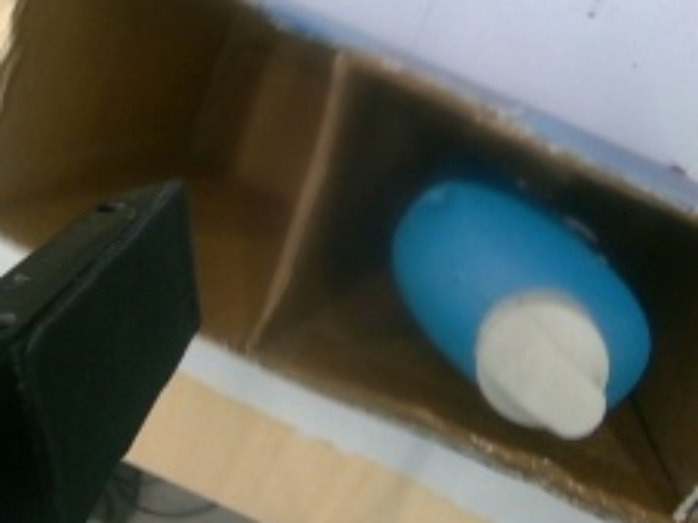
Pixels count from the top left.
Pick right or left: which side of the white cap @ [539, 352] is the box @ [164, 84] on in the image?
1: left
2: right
1: left
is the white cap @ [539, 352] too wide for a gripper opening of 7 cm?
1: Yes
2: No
2: No
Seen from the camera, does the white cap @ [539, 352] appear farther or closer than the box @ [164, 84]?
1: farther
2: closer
2: closer
